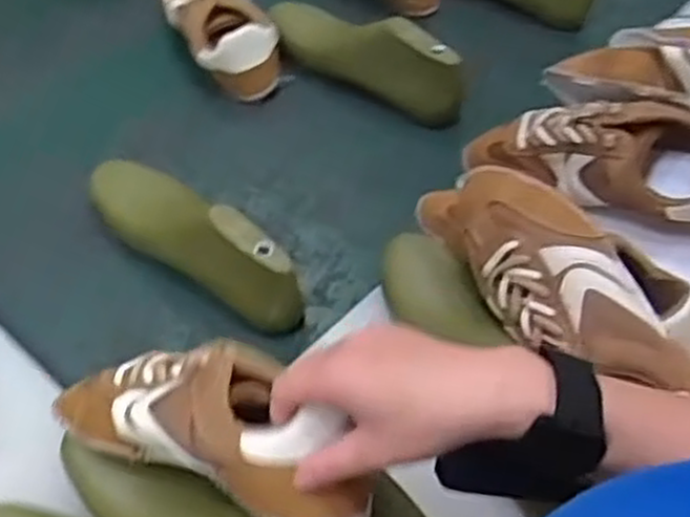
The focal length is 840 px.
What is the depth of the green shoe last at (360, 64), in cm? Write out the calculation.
Opposite edges: (270, 7), (464, 100)
Physical size ~ 23.1 cm
Size in the image = sqrt((464 - 270)**2 + (100 - 7)**2) = 215 px
Depth = focal length * physical size / size in the image = 840 * 23.1 / 215 = 90.3 cm
